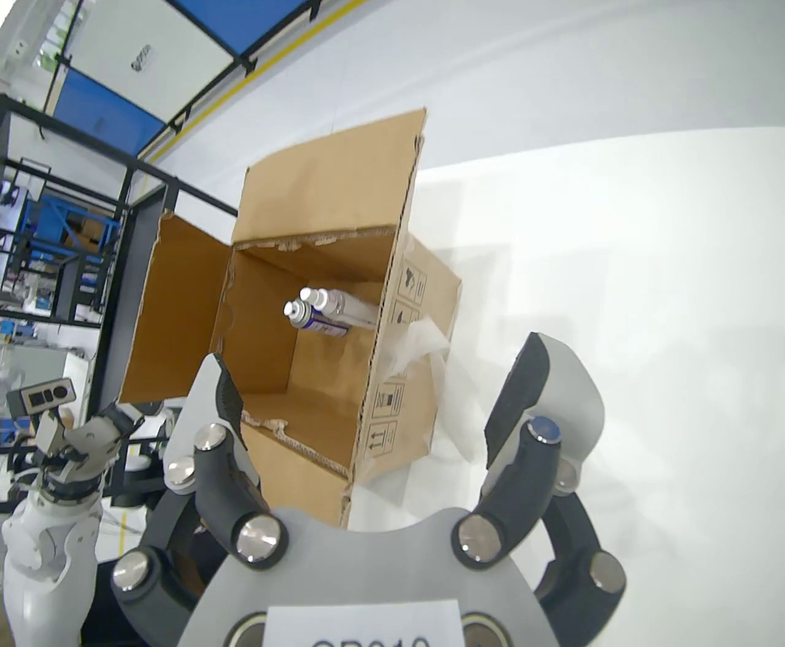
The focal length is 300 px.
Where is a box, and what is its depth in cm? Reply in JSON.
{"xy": [322, 208], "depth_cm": 33.6}
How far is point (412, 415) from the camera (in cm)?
34.6
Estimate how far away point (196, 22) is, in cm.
190.8
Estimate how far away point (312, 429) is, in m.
0.375
